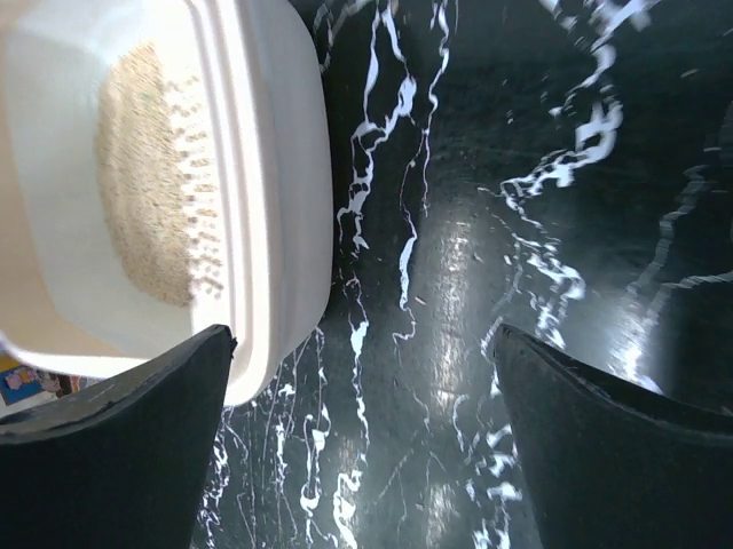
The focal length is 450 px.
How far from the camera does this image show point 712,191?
18.7cm

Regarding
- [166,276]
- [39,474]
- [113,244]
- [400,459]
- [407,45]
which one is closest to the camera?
[39,474]

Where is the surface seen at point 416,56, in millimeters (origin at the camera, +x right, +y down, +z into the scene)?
(25, -125, 251)

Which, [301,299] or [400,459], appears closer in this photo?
[301,299]

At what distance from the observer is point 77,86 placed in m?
0.435

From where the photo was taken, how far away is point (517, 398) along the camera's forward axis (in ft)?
0.419

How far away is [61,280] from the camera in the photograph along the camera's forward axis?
0.448 m

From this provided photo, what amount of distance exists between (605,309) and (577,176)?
0.220 ft

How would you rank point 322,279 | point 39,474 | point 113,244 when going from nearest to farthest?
1. point 39,474
2. point 322,279
3. point 113,244

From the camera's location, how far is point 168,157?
0.360 m

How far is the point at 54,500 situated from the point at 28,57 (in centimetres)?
47.8

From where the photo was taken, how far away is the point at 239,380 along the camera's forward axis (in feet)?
0.845

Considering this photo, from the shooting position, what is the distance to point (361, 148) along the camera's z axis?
28.5cm

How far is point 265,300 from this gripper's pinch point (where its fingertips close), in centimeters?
10.1

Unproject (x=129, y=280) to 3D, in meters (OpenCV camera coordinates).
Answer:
(-0.260, 0.002, 0.482)

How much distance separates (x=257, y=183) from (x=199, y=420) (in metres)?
0.130

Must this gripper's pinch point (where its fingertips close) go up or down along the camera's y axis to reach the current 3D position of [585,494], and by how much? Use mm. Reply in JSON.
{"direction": "down", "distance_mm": 23}

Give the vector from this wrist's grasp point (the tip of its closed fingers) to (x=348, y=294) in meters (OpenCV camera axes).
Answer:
(-0.014, -0.009, 0.169)

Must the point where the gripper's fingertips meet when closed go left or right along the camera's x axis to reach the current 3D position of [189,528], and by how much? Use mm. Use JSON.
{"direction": "left", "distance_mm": 45}

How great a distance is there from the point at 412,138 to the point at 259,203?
10.1 centimetres

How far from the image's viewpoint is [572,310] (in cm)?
23.2

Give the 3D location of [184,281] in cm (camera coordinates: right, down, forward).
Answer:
(-17.1, 0.2, 41.1)

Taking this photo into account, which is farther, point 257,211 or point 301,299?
point 301,299

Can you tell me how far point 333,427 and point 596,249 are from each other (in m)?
0.238

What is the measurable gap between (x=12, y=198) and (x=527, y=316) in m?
0.470

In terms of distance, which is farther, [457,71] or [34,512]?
[457,71]

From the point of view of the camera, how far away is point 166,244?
0.405m
